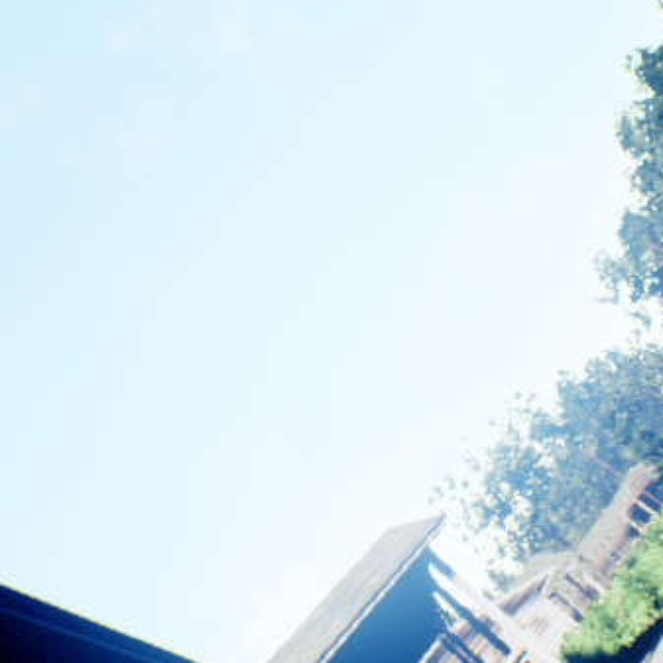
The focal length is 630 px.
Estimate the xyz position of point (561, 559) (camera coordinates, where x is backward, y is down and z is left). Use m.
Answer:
(-36.23, 13.77, -13.92)

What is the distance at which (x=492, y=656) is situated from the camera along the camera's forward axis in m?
24.8

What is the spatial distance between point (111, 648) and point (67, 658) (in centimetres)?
47

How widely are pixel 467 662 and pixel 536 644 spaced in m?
10.1

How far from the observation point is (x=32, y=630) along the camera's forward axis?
4.57 m

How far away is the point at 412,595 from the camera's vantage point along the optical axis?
1396 centimetres

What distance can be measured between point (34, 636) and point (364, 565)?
38.8ft

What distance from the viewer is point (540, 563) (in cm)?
3867

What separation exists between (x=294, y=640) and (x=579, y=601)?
64.1 metres

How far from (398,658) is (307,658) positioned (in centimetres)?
645

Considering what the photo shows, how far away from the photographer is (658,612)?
21305 mm

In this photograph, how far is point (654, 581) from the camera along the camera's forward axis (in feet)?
74.8

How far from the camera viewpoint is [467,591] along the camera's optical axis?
38.2ft

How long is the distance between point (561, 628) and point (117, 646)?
24379mm

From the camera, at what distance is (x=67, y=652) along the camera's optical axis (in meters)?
5.03

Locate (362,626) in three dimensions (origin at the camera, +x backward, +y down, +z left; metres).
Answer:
(-12.16, 5.84, -0.68)

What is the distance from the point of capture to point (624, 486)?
6967 cm

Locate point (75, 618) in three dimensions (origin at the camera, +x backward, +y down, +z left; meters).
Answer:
(-5.05, 2.28, 1.98)
